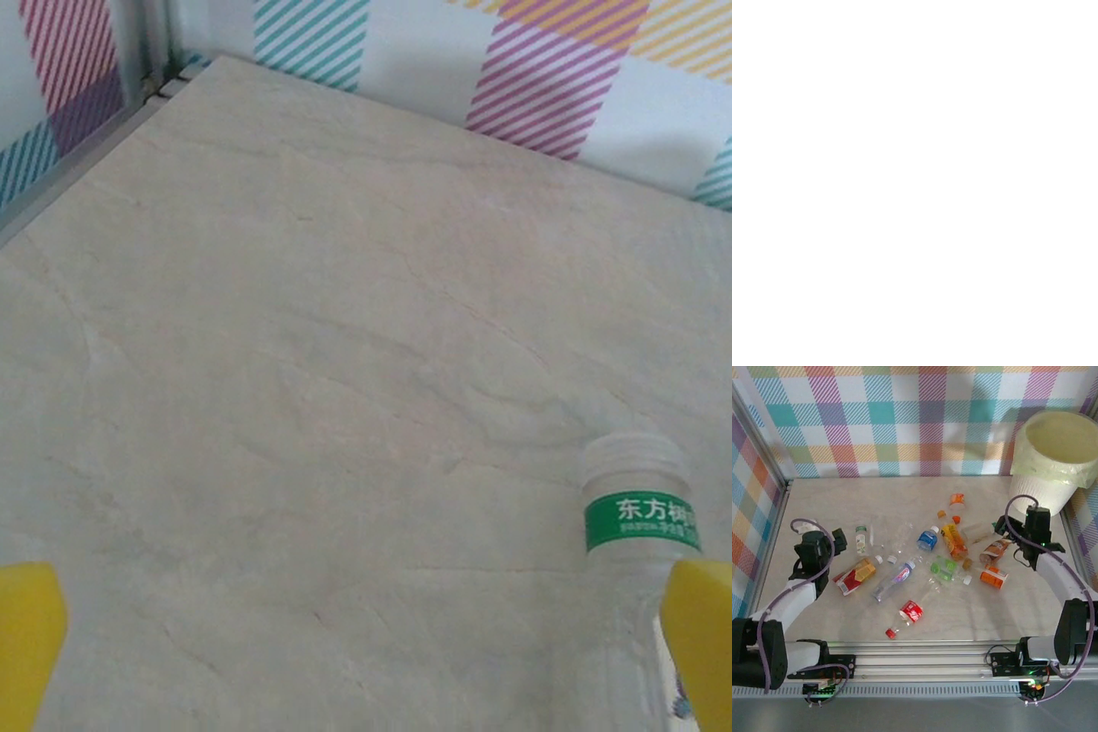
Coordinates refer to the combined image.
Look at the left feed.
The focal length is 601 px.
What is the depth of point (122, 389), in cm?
26.9
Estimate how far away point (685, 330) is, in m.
0.346
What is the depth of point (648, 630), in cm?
17.8
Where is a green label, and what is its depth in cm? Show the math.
Position in the image: (636, 534)
Opposite edges: (641, 490), (642, 537)
Size in the image = √((642 − 641)² + (537 − 490)²) = 47 px
Actual size ≈ 1.8 cm
Depth = focal length × actual size / size in the image = 601 × 1.8 / 47 = 23.0 cm
